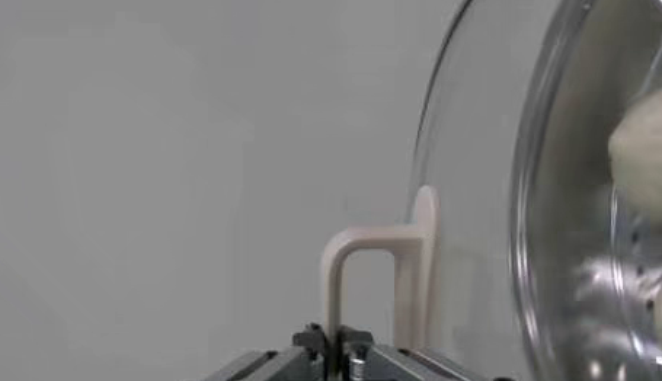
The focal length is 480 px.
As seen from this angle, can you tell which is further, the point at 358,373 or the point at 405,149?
the point at 405,149

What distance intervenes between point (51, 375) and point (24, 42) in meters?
0.36

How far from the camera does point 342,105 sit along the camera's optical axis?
1.641ft

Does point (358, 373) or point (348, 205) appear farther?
point (348, 205)

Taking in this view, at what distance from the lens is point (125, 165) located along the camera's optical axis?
19.49 inches

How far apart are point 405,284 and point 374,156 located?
27.9cm

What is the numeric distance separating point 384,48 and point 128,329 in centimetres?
40.5

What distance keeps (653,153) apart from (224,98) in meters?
0.37

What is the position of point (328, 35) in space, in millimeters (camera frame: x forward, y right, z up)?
(495, -4, 155)

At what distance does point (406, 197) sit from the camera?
0.51m

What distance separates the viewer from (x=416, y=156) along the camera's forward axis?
1.664ft

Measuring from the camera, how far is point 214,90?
19.38 inches

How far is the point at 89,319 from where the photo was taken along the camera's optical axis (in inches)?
19.81

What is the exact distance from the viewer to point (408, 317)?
9.41 inches

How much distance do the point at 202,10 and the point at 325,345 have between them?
390 mm

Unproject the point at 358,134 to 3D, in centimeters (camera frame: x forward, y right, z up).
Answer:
(50.3, 2.8, 5.7)

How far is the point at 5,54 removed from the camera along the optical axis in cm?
48.7

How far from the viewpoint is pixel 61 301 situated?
50.1cm

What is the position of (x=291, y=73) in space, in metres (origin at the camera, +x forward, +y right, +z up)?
(0.495, -0.041, 0.118)

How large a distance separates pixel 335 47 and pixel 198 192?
20.5 centimetres

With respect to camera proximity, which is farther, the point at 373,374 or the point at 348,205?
the point at 348,205
